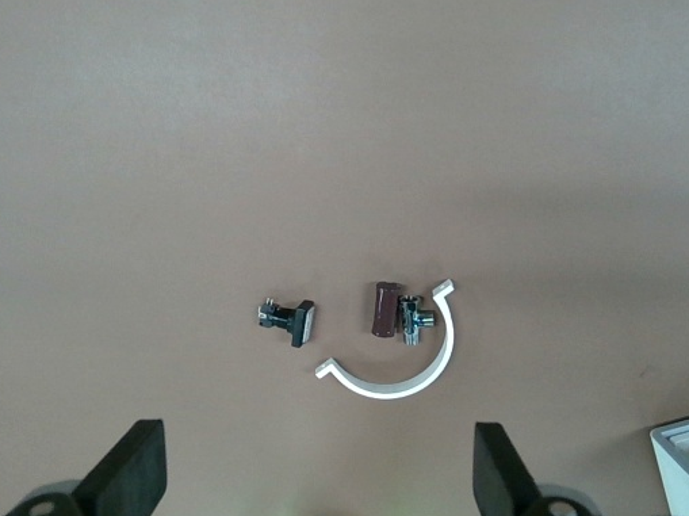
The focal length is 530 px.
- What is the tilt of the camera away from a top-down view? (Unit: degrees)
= 15
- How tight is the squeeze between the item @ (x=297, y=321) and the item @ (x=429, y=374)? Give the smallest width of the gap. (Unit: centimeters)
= 4
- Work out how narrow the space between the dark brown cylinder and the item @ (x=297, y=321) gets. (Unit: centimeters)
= 7
